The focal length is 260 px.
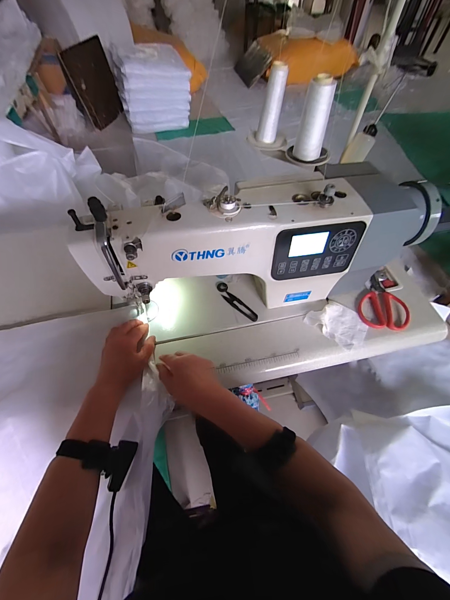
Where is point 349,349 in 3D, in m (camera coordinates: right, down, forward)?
(0.257, 0.103, 0.522)

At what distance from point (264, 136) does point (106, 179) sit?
1.041 m

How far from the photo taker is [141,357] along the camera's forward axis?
469 mm

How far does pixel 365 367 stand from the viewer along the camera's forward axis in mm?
762

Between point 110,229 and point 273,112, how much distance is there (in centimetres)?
62.8

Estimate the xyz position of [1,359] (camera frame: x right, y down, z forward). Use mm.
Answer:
(-432, 116, 491)

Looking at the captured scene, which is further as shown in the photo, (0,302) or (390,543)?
(0,302)

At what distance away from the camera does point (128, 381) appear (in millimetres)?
440

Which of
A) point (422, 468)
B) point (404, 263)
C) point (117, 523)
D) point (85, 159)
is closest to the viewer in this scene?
point (117, 523)

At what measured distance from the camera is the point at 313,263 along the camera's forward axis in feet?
1.512

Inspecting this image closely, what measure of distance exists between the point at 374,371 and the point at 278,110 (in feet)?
2.556

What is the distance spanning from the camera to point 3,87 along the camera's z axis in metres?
1.724

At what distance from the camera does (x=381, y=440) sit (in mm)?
583

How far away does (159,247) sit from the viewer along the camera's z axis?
38.6 cm

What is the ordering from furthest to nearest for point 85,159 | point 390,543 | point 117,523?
point 85,159 → point 117,523 → point 390,543

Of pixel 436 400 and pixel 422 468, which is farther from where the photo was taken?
pixel 436 400

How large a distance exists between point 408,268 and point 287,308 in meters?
1.561

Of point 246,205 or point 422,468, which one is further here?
point 422,468

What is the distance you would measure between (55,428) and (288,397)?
98.6 centimetres

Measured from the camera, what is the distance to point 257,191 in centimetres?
43.3

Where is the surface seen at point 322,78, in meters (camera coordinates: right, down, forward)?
(0.227, -0.510, 0.632)

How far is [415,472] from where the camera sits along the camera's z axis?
1.754 feet

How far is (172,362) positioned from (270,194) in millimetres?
317
